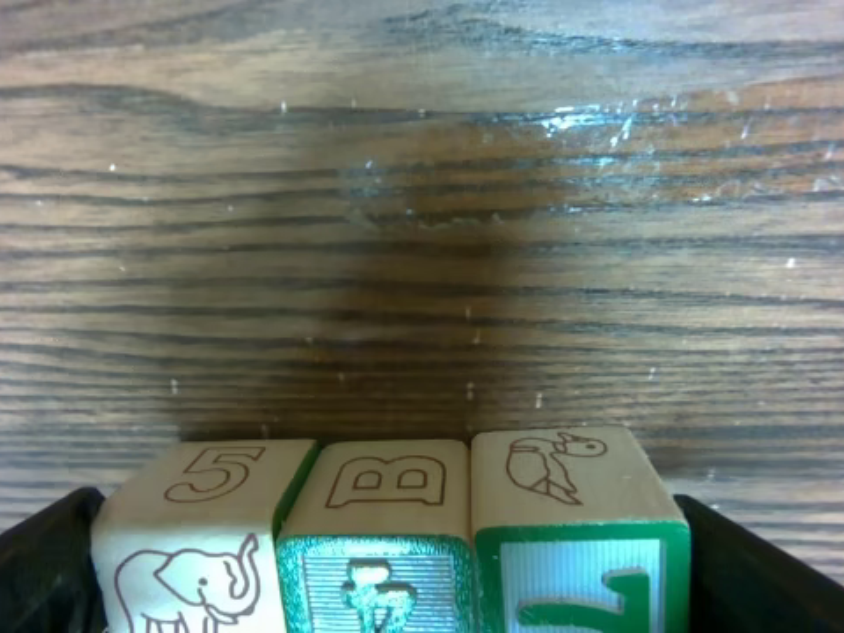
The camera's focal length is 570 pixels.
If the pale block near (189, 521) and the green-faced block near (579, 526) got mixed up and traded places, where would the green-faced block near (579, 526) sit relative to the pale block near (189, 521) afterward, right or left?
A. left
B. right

A

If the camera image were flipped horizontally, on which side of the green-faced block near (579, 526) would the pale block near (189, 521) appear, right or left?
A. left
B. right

B

